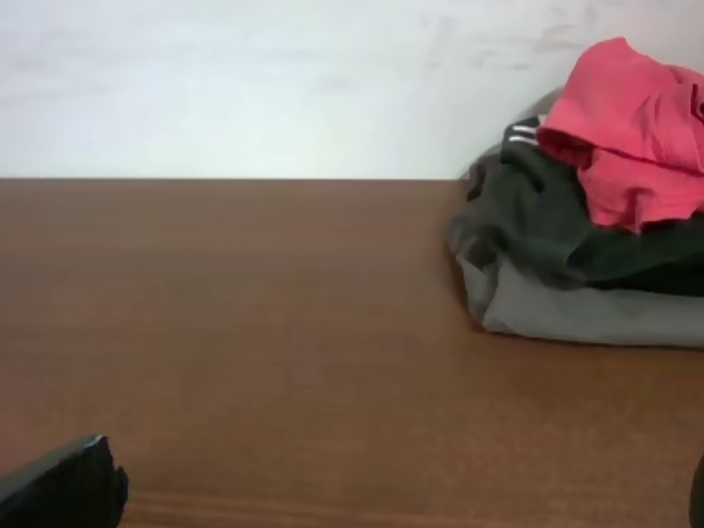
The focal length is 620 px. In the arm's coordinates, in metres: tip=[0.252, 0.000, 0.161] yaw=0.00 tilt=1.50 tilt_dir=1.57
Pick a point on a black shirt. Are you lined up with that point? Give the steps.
Black shirt: pixel (603, 235)
Going straight down, the gripper lands: below the image
Error right in the image ≈ 0.121 m
Error up in the image ≈ 0.279 m
Image right, in the arm's axes = (cos(yaw), sin(yaw)) = (cos(0.00), sin(0.00)) = (1.000, 0.000)
Image up, in the arm's axes = (-sin(yaw), cos(yaw)) = (0.000, 1.000)
Move = error right · image right + error up · image up = 0.121 · (1.000, 0.000) + 0.279 · (0.000, 1.000) = (0.121, 0.279) m
Target = tip + move = (0.252, 0.000) + (0.121, 0.279) = (0.373, 0.279) m
Length of the move = √(0.121² + 0.279²) = 0.304 m
Lined up (within 0.02 m)? 0.304 ≥ 0.02, so no
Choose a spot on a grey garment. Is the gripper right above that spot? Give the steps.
Grey garment: pixel (659, 313)
Going straight down, the gripper lands: below the image
Error right in the image ≈ 0.153 m
Error up in the image ≈ 0.249 m
Image right, in the arm's axes = (cos(yaw), sin(yaw)) = (cos(0.00), sin(0.00)) = (1.000, 0.000)
Image up, in the arm's axes = (-sin(yaw), cos(yaw)) = (0.000, 1.000)
Move = error right · image right + error up · image up = 0.153 · (1.000, 0.000) + 0.249 · (0.000, 1.000) = (0.153, 0.249) m
Target = tip + move = (0.252, 0.000) + (0.153, 0.249) = (0.405, 0.249) m
Length of the move = √(0.153² + 0.249²) = 0.292 m
Lined up (within 0.02 m)? 0.292 ≥ 0.02, so no
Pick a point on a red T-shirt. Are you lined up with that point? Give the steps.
Red T-shirt: pixel (699, 142)
Going straight down, the gripper lands: below the image
Error right in the image ≈ 0.186 m
Error up in the image ≈ 0.314 m
Image right, in the arm's axes = (cos(yaw), sin(yaw)) = (cos(0.00), sin(0.00)) = (1.000, 0.000)
Image up, in the arm's axes = (-sin(yaw), cos(yaw)) = (0.000, 1.000)
Move = error right · image right + error up · image up = 0.186 · (1.000, 0.000) + 0.314 · (0.000, 1.000) = (0.186, 0.314) m
Target = tip + move = (0.252, 0.000) + (0.186, 0.314) = (0.438, 0.314) m
Length of the move = √(0.186² + 0.314²) = 0.365 m
Lined up (within 0.02 m)? 0.365 ≥ 0.02, so no
